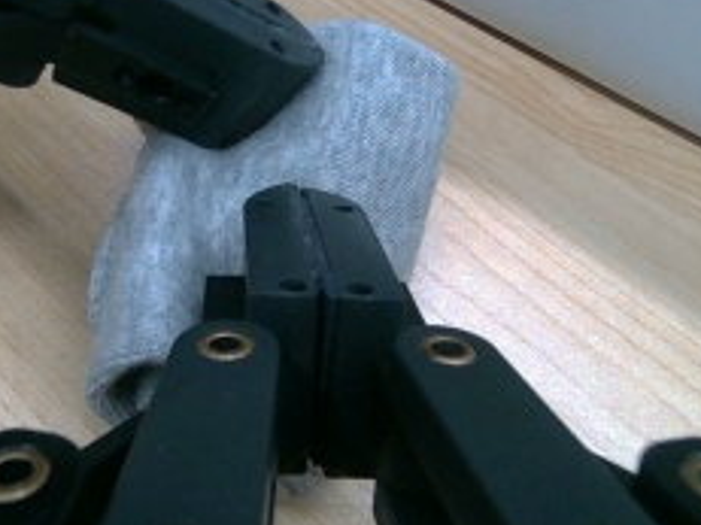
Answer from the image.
Operator: Work out how far the grey knitted cloth seen at (314, 147) is from the camera's viewpoint. Answer in centimetres. Number only.
Robot: 10.6
Operator: How far back is the point at (614, 156) relative to the point at (259, 484), as seen by the camera in centimetres? Number only.
Robot: 10.8
Operator: Estimate depth: the point at (477, 31). Answer in centimetres. Number only.
Robot: 17.3
